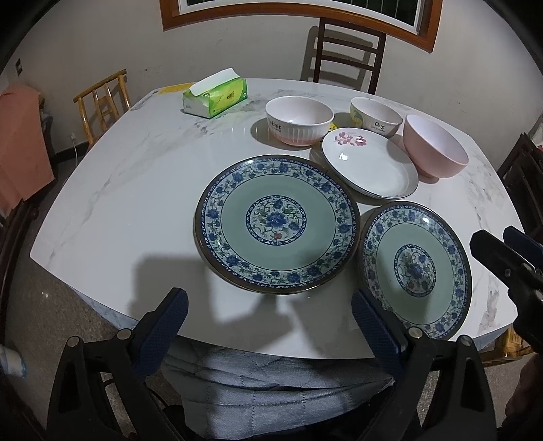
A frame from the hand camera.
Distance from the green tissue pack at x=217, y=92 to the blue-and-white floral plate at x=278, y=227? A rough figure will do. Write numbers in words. thirteen inches
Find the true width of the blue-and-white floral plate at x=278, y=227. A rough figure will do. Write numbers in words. eight inches
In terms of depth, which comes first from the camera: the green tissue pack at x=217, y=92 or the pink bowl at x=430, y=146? the pink bowl
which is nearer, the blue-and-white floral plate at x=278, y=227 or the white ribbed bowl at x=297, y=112 the blue-and-white floral plate
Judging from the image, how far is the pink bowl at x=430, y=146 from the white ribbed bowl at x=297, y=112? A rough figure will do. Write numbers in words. ten inches
